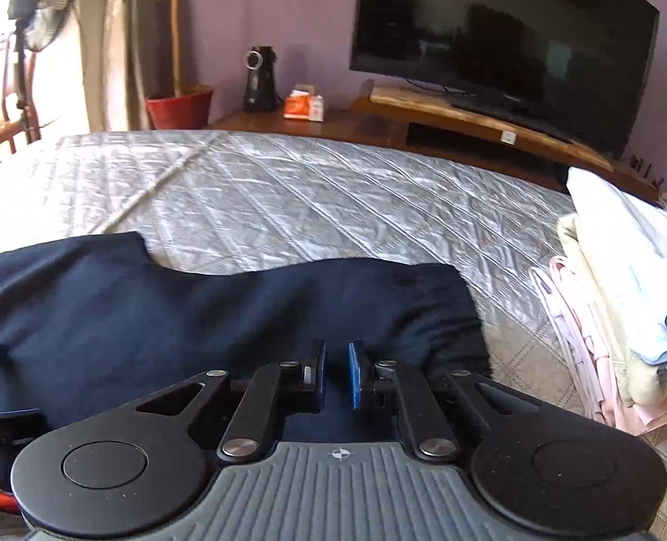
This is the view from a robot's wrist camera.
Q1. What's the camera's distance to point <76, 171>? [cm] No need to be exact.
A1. about 40 cm

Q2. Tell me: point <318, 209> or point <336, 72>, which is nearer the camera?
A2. point <318, 209>

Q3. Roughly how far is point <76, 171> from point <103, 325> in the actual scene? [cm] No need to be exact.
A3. about 39 cm

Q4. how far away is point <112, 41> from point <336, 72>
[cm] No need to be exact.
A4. about 91 cm

